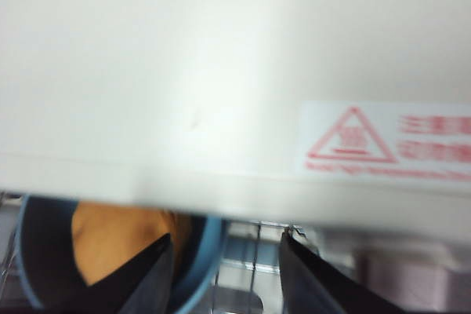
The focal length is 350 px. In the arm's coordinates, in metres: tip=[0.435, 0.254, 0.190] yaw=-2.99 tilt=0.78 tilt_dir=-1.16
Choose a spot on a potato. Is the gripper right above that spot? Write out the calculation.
Potato: at (118, 231)
Spot straight below the gripper: (226, 243)
Gap right in the picture ≈ -0.062 m
Gap up in the picture ≈ 0.012 m
Picture right, in the arm's axes = (cos(yaw), sin(yaw)) = (cos(-2.99), sin(-2.99)) = (-0.989, -0.151)
Picture up, in the arm's axes = (-sin(yaw), cos(yaw)) = (0.151, -0.989)
Move = gap right × picture right + gap up × picture up = -0.062 × (-0.989, -0.151) + 0.012 × (0.151, -0.989) = (0.063, -0.003) m
Goal = tip + move = (0.435, 0.254) + (0.063, -0.003) = (0.498, 0.251) m
Length of the move = √(0.063² + (-0.003)²) = 0.063 m
Lined up (within 0.02 m)? 0.063 ≥ 0.02, so no
